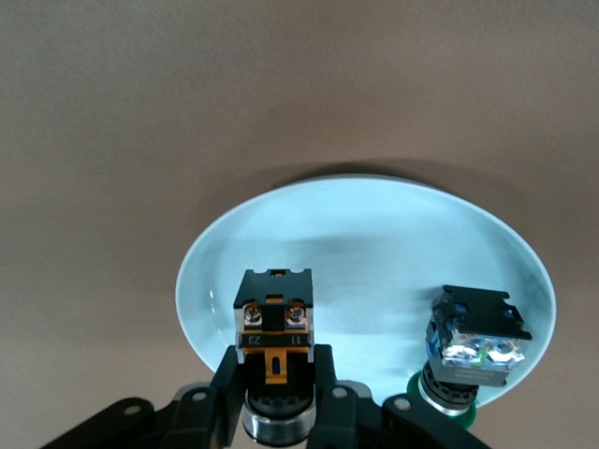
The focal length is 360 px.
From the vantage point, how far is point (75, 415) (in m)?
0.329

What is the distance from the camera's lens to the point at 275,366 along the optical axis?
0.439ft

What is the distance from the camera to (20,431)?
366 mm

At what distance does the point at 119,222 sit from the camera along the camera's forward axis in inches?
7.27

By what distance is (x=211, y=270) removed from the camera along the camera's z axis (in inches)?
7.27

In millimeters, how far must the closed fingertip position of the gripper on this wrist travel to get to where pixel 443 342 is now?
77

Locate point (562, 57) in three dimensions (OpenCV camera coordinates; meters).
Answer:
(0.086, -0.056, 0.118)

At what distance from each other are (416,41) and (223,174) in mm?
92

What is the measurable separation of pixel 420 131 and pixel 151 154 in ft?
0.373

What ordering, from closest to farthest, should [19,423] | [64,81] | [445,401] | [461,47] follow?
1. [461,47]
2. [64,81]
3. [445,401]
4. [19,423]

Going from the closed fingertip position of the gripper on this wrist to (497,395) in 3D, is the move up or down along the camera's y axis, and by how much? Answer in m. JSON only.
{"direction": "down", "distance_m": 0.028}

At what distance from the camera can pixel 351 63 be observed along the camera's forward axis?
12.7cm

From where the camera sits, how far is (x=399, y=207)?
155 millimetres

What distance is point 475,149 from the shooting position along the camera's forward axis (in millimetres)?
140

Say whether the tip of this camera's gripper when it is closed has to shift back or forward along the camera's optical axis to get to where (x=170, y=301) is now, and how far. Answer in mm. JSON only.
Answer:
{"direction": "forward", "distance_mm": 52}

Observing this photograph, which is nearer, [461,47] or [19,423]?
[461,47]

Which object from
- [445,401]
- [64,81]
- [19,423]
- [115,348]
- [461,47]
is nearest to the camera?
[461,47]

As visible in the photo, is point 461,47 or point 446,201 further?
point 446,201

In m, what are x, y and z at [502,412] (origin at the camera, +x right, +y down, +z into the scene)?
(0.134, 0.123, 0.241)

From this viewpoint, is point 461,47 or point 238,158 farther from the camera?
point 238,158

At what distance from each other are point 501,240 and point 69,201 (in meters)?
0.204

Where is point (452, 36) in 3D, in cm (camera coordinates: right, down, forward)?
(5.0, -6.4, 11.9)

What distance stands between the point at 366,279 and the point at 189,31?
132 mm

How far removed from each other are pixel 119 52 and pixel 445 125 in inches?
4.96

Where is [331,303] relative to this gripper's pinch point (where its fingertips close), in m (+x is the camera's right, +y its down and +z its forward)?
(0.026, -0.022, 0.032)

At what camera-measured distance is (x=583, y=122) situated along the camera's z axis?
0.129m

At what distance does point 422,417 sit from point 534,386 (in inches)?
6.60
